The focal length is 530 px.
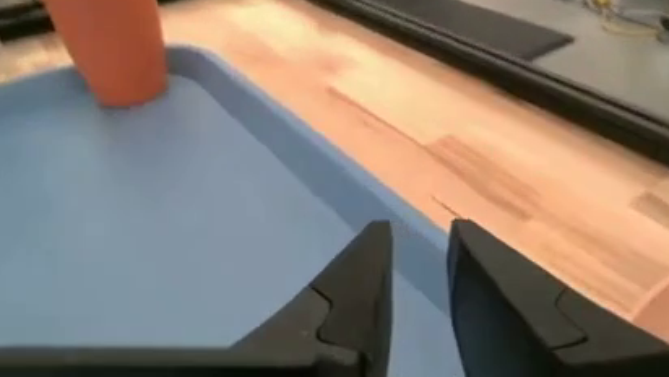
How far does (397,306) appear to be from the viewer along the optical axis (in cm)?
25.9

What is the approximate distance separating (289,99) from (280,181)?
0.117 metres

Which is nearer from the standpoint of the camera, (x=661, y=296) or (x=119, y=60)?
(x=661, y=296)

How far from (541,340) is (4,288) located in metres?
0.308

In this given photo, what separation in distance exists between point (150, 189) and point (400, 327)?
0.642 feet

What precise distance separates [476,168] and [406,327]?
14.3 cm

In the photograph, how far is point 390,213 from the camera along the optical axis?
10.70 inches

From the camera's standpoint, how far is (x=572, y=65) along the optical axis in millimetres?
2395

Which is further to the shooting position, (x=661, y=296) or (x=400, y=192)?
(x=400, y=192)

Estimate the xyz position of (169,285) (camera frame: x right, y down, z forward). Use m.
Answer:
(-0.086, 0.050, 0.287)

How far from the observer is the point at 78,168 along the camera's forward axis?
38.1cm

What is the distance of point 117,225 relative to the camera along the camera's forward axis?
12.96 inches

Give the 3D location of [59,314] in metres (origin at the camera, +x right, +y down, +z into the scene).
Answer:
(-0.137, 0.063, 0.277)

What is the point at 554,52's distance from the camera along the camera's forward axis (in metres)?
2.513

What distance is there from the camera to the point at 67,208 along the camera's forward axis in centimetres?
34.5

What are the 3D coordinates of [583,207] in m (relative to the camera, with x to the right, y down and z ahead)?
(0.152, 0.011, 0.312)

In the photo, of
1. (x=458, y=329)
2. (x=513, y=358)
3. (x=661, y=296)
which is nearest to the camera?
(x=513, y=358)

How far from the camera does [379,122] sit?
40.5cm

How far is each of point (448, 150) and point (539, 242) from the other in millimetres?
104

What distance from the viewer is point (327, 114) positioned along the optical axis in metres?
0.422

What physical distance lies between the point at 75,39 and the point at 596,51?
2.621 m

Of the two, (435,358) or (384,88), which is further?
(384,88)

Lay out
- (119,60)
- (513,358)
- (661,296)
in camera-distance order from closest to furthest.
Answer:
(513,358)
(661,296)
(119,60)
